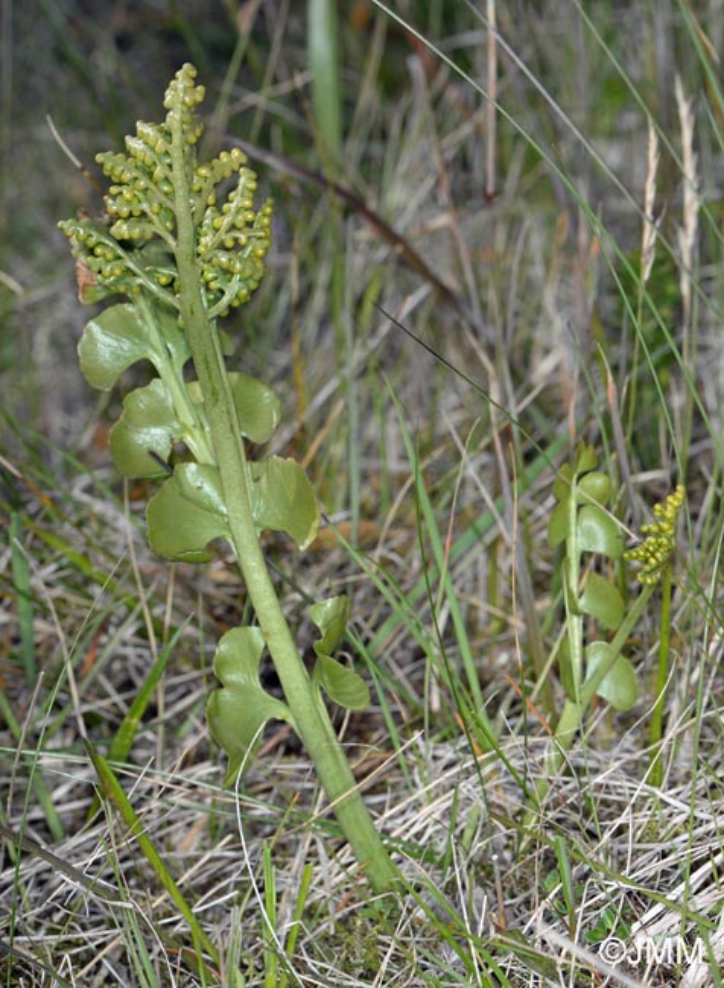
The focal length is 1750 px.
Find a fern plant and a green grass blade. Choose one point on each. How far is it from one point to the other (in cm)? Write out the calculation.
Fern plant: at (213, 423), depth ~ 24.3 cm
Green grass blade: at (151, 853), depth ~ 25.4 cm
Difference in the image plane ~ 6.3 cm
Depth difference = 25.4 - 24.3 = 1.1 cm
Total distance = sqrt(difference in the image plane**2 + depth difference**2) = sqrt(6.3**2 + 1.1**2) = 6.4 cm
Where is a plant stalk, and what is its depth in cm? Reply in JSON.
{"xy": [251, 552], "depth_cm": 24.9}
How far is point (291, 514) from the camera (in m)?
0.252
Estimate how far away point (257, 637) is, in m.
0.253
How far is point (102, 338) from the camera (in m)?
0.253
